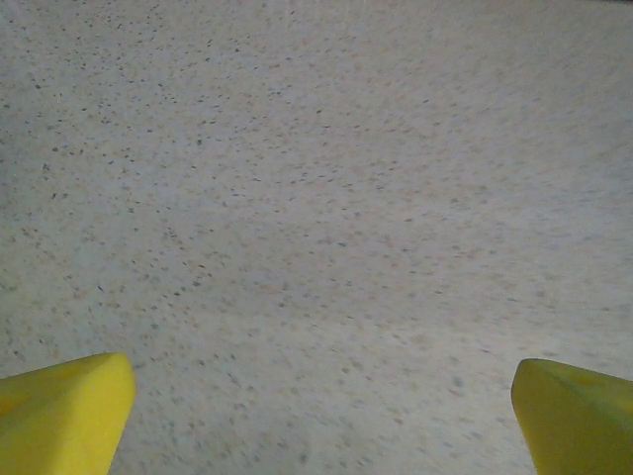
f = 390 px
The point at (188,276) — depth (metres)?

approx. 0.232 metres

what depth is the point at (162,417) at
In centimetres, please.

approx. 19.6 centimetres

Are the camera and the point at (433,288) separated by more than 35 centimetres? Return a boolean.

false

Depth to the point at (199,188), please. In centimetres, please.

approx. 26.2 centimetres

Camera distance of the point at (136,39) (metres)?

approx. 0.326 metres

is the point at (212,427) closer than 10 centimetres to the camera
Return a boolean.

false

